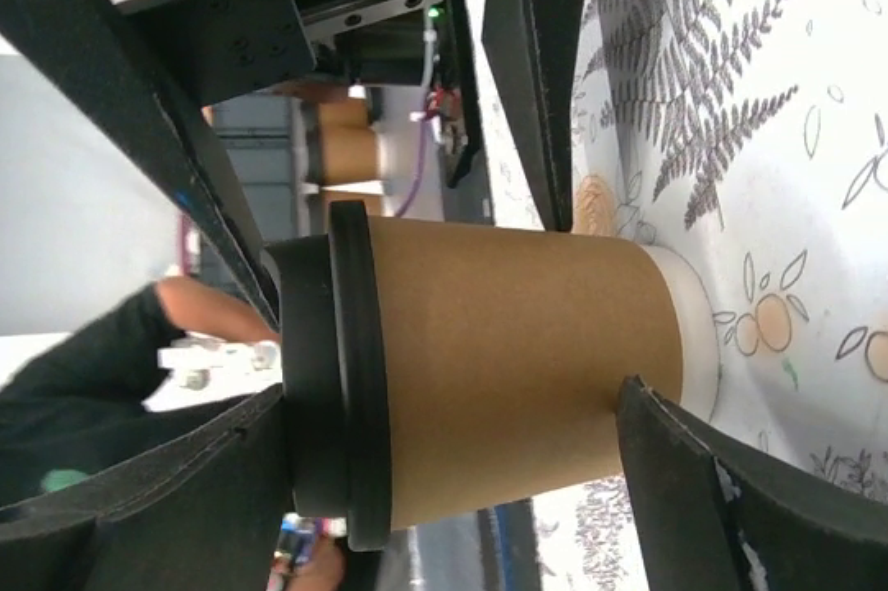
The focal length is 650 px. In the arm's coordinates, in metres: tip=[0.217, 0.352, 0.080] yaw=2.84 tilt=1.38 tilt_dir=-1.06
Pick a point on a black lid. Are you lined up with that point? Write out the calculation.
Black lid: pixel (358, 319)
Where the gripper would land if lowered straight down: (695, 381)
Offset right in the picture: about 0.009 m, after correcting for the viewing angle (in raw pixels, the point is left of the landing spot)
Offset up in the picture: about 0.021 m
Picture right, in the arm's axes = (cos(yaw), sin(yaw)) = (cos(2.84), sin(2.84)) = (-0.955, 0.297)
Picture up, in the arm's axes = (-sin(yaw), cos(yaw)) = (-0.297, -0.955)
Move = offset right * picture right + offset up * picture up = 0.009 * (-0.955, 0.297) + 0.021 * (-0.297, -0.955) = (-0.015, -0.017) m
New position = tip + move = (0.217, 0.352) + (-0.015, -0.017) = (0.202, 0.335) m
Distance to move = sqrt((-0.015)^2 + (-0.017)^2) = 0.023 m
Lined up (within 0.02 m)? 0.023 >= 0.02, so no
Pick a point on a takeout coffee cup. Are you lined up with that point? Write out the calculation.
Takeout coffee cup: pixel (489, 343)
Where the gripper would land if lowered straight down: (695, 381)
Offset right in the picture: about 0.008 m, after correcting for the viewing angle (in raw pixels, the point is left of the landing spot)
Offset up in the picture: about 0.014 m
Picture right, in the arm's axes = (cos(yaw), sin(yaw)) = (cos(2.84), sin(2.84)) = (-0.955, 0.297)
Picture up, in the arm's axes = (-sin(yaw), cos(yaw)) = (-0.297, -0.955)
Move = offset right * picture right + offset up * picture up = 0.008 * (-0.955, 0.297) + 0.014 * (-0.297, -0.955) = (-0.012, -0.011) m
New position = tip + move = (0.217, 0.352) + (-0.012, -0.011) = (0.205, 0.341) m
Distance to move = sqrt((-0.012)^2 + (-0.011)^2) = 0.016 m
Lined up (within 0.02 m)? 0.016 < 0.02, so yes
